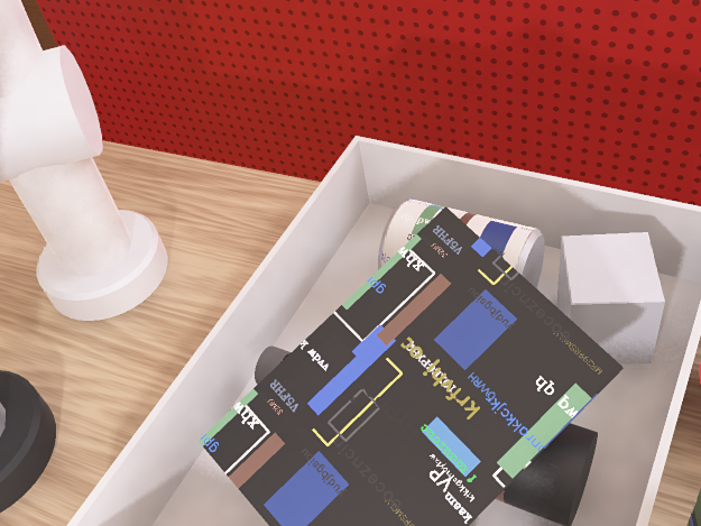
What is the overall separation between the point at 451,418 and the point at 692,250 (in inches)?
9.97

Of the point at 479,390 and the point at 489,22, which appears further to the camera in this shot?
the point at 489,22

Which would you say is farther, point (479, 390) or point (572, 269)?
point (572, 269)

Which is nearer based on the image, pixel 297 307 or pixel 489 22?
pixel 297 307

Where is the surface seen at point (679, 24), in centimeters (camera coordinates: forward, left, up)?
(83.1, -34.4, 25.0)

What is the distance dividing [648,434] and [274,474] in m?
0.252

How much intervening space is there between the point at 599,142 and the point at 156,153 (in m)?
0.533

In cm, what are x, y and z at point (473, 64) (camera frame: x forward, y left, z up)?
(97.2, -15.1, 24.3)

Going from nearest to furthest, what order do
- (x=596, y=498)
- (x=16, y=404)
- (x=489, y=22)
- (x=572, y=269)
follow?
1. (x=596, y=498)
2. (x=572, y=269)
3. (x=16, y=404)
4. (x=489, y=22)

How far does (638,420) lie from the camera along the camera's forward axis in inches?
21.19

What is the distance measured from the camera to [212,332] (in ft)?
1.808

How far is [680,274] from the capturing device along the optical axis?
2.007 ft

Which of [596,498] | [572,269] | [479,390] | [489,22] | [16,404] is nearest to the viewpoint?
[479,390]

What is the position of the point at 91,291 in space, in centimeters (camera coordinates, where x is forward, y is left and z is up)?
(65.3, 21.4, -2.3)

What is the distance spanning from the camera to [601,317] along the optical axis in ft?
1.750

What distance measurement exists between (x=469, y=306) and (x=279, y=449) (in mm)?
142

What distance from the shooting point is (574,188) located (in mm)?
600

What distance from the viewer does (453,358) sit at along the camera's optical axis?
47.3 cm

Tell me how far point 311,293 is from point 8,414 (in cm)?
24.7

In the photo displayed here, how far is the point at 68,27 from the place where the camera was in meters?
1.230

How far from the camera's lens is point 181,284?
0.693m

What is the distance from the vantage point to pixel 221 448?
475 mm

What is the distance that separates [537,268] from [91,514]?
0.355 meters
